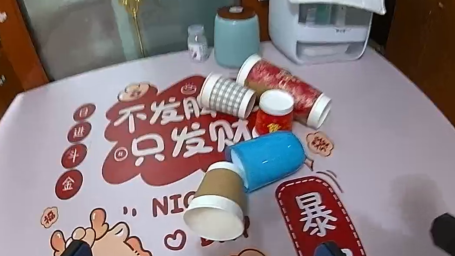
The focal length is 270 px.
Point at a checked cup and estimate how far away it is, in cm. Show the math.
Location: (227, 93)
Endpoints: (222, 113), (235, 81)
Span in the image = sqrt((235 - 222)^2 + (113 - 81)^2) = 35 px
Actual span: about 6.2 cm
Depth = focal length * actual span / span in the image = 270 * 6.2 / 35 = 47.8 cm
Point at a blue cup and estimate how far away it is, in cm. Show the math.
Location: (267, 162)
Endpoints: (258, 136), (277, 180)
Span in the image = sqrt((277 - 258)^2 + (180 - 136)^2) = 48 px
Actual span: about 6.7 cm
Depth = focal length * actual span / span in the image = 270 * 6.7 / 48 = 37.7 cm
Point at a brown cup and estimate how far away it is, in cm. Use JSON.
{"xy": [217, 202], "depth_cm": 30.4}
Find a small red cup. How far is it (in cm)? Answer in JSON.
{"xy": [271, 116], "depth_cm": 39.6}
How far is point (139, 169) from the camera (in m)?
0.44
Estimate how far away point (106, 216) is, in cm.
38.1
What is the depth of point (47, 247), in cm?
35.0
